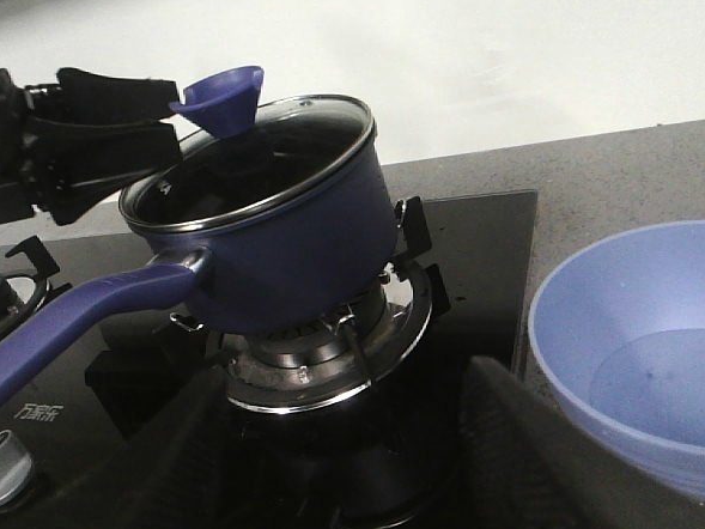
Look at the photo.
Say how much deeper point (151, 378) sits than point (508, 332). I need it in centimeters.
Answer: 7.7 centimeters.
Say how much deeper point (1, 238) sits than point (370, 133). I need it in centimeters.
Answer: 51.1 centimeters.
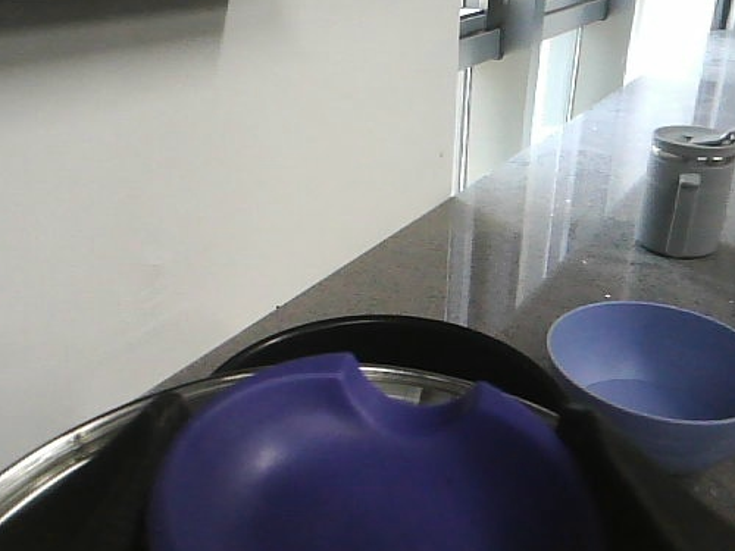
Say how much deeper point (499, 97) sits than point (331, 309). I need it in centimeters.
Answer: 102.1 centimeters.
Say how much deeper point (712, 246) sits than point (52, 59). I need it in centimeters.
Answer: 35.1 centimeters.
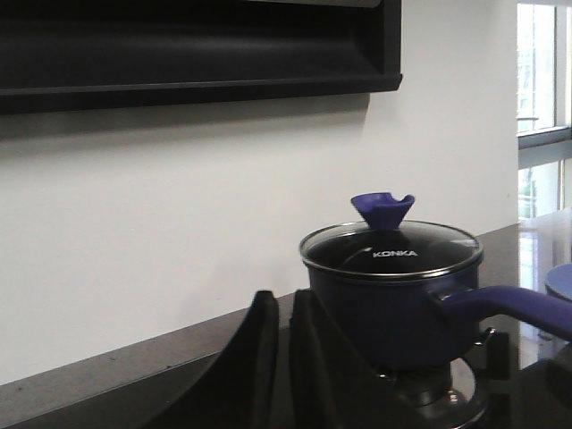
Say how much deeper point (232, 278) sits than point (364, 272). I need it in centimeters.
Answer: 27.1 centimeters.
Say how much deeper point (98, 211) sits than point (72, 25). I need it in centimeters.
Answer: 7.7 centimeters.
